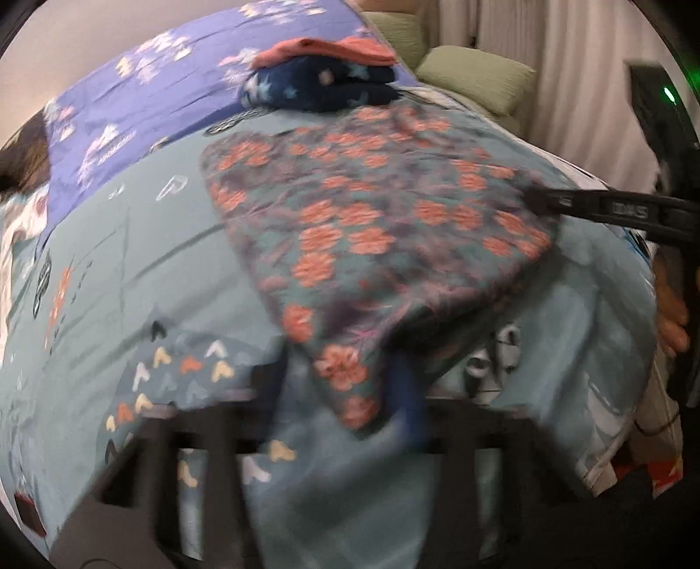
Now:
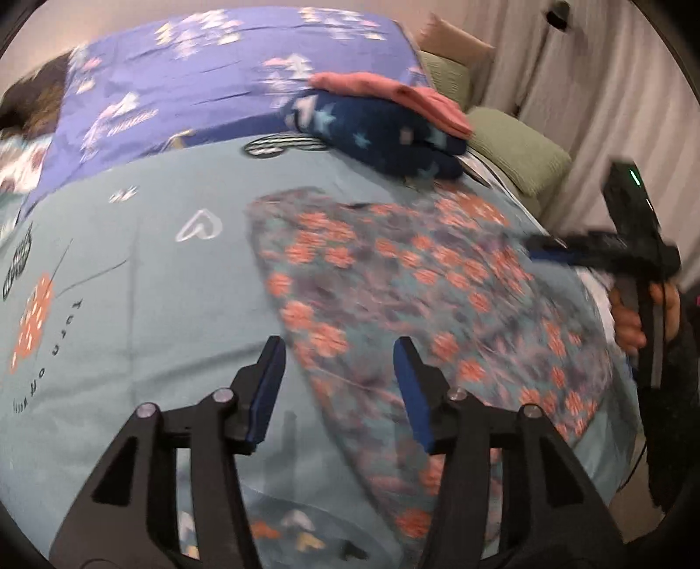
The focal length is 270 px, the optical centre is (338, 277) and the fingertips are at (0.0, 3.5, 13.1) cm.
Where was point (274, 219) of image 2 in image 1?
[212, 156]
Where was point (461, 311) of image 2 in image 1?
[353, 169]
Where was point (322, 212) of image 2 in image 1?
[248, 142]
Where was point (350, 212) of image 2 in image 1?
[273, 138]
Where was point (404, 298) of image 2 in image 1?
[304, 172]
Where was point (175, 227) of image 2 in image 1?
[155, 194]
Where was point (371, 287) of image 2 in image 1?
[279, 172]
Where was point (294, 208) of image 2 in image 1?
[228, 146]
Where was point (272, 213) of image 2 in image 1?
[211, 153]
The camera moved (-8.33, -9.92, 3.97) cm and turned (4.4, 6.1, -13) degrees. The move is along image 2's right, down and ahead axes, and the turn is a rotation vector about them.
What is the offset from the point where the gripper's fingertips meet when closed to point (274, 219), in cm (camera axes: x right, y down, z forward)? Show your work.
Same point in image 1: (212, 156)
Lens distortion: too large to triangulate
Depth by eye ≈ 21.9 cm
Right of the camera ≈ -5.4 cm
Down from the camera ≈ -4.8 cm
From the fingertips = (right, down, depth) - fingertips = (-5.4, -4.8, 21.9) - (0.0, 3.5, 13.1) = (-5.4, -8.3, 8.8) cm
Between the fingers? no
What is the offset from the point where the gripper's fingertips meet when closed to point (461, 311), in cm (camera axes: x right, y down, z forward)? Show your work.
Same point in image 1: (353, 169)
Lens distortion: too large to triangulate
Depth by eye ≈ 18.7 cm
Right of the camera ≈ 9.2 cm
Down from the camera ≈ 2.6 cm
From the fingertips = (right, down, depth) - fingertips = (9.2, 2.6, 18.7) - (0.0, 3.5, 13.1) = (9.2, -0.9, 5.6) cm
Between the fingers? no
